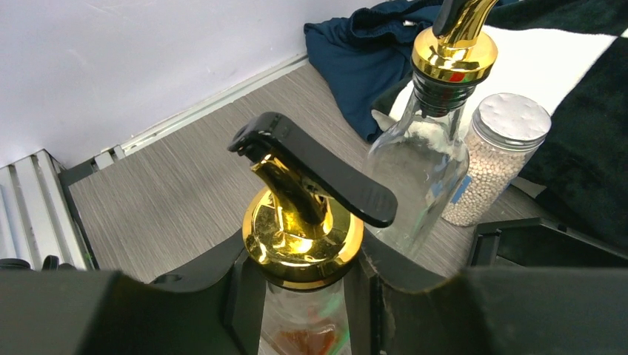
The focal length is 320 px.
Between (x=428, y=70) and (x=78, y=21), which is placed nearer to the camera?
(x=428, y=70)

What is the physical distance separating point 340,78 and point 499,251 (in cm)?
33.2

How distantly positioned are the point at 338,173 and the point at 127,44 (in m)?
0.505

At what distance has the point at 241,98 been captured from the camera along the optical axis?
1.695ft

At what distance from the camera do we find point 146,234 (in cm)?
38.6

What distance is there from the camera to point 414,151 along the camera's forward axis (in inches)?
6.99

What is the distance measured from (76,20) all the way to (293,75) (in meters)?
0.304

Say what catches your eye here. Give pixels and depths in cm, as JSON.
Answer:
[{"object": "black bin", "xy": [549, 248], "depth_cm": 30.3}]

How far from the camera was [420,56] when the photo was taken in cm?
13.7

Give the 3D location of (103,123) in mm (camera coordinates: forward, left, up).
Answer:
(503, 328, 91)

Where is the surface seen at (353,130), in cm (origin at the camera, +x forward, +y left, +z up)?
(46.4, -6.3, 7.4)

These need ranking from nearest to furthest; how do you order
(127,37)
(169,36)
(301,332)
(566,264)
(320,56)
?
(301,332), (566,264), (127,37), (169,36), (320,56)

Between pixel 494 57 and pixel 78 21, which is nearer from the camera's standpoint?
pixel 494 57

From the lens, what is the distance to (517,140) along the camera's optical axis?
9.94 inches

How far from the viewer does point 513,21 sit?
32.7 centimetres

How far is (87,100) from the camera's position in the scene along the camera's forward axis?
467 millimetres

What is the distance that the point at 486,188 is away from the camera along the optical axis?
30.7 cm

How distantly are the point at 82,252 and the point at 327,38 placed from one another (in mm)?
502
